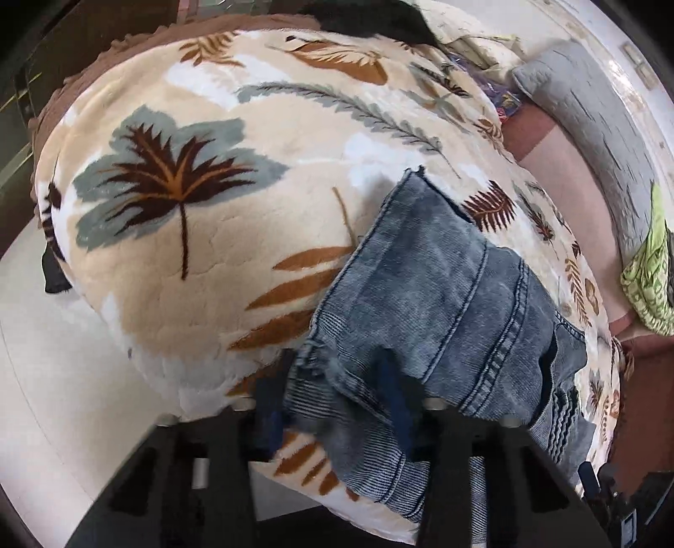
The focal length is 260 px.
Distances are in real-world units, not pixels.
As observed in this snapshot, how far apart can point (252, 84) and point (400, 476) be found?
310mm

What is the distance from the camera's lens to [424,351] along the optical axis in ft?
0.39

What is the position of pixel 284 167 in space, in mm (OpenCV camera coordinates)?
(-34, -80, 153)

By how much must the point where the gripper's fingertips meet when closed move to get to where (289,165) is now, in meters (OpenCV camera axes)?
(-0.031, -0.117, 0.025)

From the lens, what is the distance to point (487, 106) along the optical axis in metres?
0.41

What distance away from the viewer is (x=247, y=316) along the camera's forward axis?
12.2 cm

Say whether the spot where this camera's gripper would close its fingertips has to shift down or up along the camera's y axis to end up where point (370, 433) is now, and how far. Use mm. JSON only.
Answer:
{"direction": "down", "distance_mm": 28}

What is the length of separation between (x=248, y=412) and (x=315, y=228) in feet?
0.35

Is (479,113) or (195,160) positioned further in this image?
(479,113)

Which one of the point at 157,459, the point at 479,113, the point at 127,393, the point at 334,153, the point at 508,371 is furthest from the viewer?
the point at 479,113

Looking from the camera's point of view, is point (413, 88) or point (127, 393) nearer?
point (127, 393)

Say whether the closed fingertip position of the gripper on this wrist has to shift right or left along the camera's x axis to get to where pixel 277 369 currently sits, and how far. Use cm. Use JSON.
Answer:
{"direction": "left", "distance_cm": 2.3}

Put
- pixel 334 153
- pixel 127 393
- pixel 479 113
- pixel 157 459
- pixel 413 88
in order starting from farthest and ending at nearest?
pixel 479 113
pixel 413 88
pixel 334 153
pixel 127 393
pixel 157 459

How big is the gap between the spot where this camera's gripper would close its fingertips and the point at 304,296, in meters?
0.04

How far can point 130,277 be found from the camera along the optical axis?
0.11 m

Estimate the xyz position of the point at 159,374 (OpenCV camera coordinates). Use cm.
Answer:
(-8.9, 4.3, 10.3)

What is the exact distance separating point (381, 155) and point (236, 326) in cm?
17.7

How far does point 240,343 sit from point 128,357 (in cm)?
6.5

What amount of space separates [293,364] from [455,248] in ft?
0.34

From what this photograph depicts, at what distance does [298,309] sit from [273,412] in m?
0.06

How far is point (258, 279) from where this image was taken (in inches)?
5.02

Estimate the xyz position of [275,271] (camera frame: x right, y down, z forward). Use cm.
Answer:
(-3.1, -0.9, 13.1)

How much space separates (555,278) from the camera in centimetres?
29.9

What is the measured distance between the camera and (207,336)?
0.11 m

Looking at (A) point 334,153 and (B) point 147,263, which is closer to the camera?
(B) point 147,263

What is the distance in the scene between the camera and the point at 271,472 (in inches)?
4.27

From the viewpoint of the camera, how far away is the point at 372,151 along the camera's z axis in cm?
19.5
